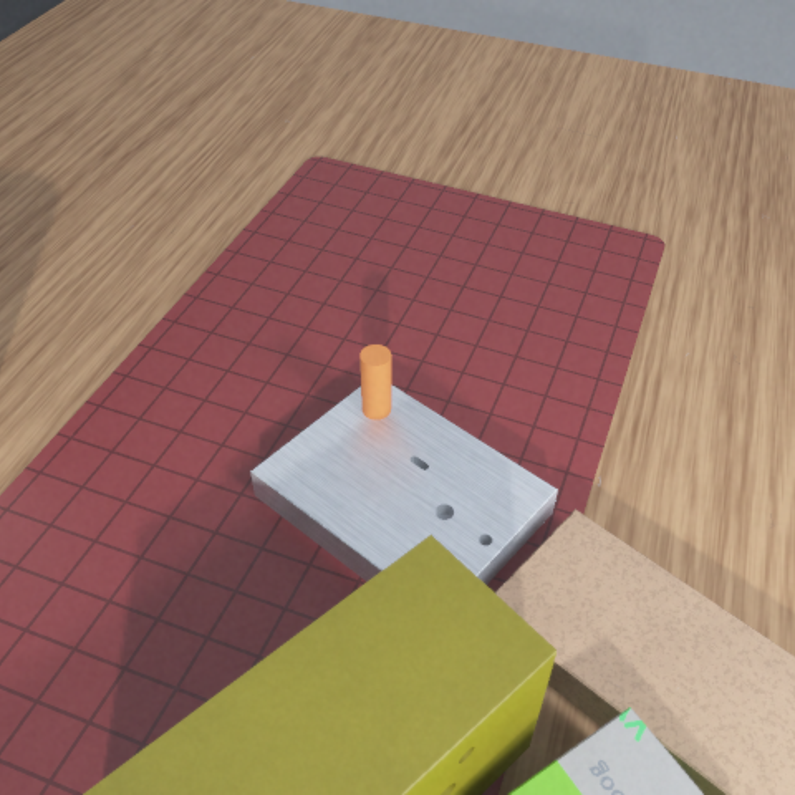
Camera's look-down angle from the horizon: 46 deg
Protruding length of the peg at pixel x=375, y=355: 0.037 m
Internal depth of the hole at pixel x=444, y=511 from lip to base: 0.007 m
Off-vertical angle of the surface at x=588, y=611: 90 deg
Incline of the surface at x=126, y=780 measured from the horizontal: 0 deg
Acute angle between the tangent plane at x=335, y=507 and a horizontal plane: 0 deg
